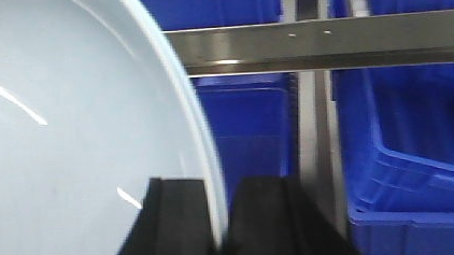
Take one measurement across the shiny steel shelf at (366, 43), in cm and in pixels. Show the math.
Physical size ≈ 8.4 cm
Endpoints: (364, 17), (368, 66)
Size in the image = √((368 - 364)² + (66 - 17)²) = 49 px
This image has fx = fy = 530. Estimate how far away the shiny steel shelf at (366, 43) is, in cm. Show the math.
Depth = focal length · physical size / size in the image = 530 · 8.4 / 49 = 90.9 cm
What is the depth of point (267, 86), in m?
1.373
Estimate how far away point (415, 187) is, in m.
0.973
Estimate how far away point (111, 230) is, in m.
0.154
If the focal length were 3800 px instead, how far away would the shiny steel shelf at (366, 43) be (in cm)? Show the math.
Depth = focal length · physical size / size in the image = 3800 · 8.4 / 49 = 651.4 cm
